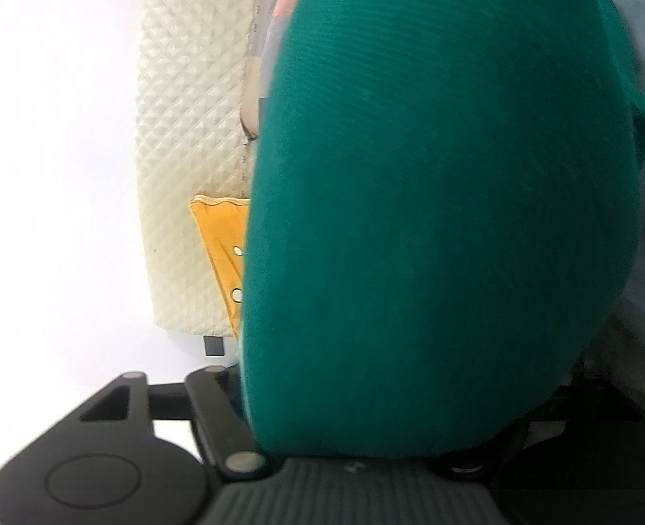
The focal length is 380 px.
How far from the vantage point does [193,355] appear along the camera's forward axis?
5.196 feet

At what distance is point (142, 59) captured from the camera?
2.964ft

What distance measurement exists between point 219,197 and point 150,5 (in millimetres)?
655

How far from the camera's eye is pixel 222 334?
4.623ft

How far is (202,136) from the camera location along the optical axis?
1.03m

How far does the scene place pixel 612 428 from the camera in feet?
0.17

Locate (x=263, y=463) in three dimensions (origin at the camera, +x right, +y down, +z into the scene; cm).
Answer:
(-1.1, 3.5, 5.7)

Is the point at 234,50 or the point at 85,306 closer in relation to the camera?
the point at 234,50

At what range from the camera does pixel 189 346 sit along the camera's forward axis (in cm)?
155.1

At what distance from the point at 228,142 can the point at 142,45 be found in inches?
16.69

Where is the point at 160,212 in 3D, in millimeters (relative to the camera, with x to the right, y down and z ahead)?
(-538, -164, 1146)

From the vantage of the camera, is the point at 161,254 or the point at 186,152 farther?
the point at 161,254

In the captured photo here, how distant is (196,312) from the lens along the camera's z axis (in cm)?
135.3

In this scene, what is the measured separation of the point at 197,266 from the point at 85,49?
862 millimetres

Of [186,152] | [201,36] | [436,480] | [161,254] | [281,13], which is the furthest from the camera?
[161,254]

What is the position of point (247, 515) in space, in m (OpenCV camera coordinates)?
(-0.012, 0.037, 0.046)

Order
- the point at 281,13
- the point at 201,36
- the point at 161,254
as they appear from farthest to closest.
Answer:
1. the point at 161,254
2. the point at 201,36
3. the point at 281,13

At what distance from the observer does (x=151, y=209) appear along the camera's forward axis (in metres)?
1.14

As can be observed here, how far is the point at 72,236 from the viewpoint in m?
1.21

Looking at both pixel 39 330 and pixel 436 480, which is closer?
pixel 436 480

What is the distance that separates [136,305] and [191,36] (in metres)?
1.03

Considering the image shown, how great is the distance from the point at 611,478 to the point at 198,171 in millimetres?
1173

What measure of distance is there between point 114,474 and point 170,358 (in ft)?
5.62
